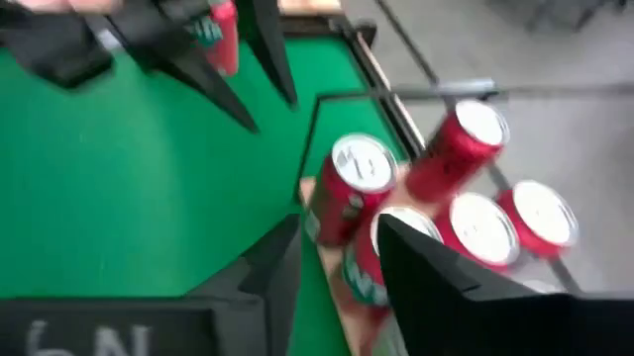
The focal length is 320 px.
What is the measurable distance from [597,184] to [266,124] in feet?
6.903

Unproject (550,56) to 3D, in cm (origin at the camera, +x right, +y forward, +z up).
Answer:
(185.1, 250.2, 94.5)

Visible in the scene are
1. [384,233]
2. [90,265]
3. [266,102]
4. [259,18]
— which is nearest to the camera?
[384,233]

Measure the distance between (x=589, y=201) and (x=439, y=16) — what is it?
174.3 cm

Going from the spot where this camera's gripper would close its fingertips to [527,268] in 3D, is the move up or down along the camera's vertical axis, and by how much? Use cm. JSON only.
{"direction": "down", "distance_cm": 5.5}

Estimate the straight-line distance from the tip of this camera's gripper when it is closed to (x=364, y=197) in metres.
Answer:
0.151

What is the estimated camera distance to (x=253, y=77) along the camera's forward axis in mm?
546

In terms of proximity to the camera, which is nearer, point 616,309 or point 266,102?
point 616,309

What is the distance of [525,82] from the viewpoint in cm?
224.3

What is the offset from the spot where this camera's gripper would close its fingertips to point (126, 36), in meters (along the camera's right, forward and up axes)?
(-0.104, 0.049, 0.088)

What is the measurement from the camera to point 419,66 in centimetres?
213.3

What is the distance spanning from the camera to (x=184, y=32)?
17.0 cm

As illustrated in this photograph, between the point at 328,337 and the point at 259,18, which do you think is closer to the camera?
the point at 259,18

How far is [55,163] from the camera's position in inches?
15.54

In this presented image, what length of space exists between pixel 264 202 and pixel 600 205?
2.040 meters

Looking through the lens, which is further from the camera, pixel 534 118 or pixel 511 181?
pixel 534 118

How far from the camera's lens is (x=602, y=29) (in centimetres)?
292.6

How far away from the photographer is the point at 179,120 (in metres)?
0.467

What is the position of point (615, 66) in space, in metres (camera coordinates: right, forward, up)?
(2.438, 2.585, 0.894)

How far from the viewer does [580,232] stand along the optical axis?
1.567 m

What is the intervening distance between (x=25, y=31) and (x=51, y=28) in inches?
0.41

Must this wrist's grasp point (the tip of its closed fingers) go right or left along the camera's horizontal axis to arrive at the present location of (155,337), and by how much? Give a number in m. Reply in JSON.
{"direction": "left", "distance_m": 0.029}

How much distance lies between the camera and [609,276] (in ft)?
4.770

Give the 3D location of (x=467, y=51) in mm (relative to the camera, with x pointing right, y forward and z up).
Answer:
(1115, 2343, 918)

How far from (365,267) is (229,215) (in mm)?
216

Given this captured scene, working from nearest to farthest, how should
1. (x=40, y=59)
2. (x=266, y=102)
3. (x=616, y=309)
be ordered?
(x=616, y=309)
(x=40, y=59)
(x=266, y=102)

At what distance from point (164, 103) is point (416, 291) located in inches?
19.46
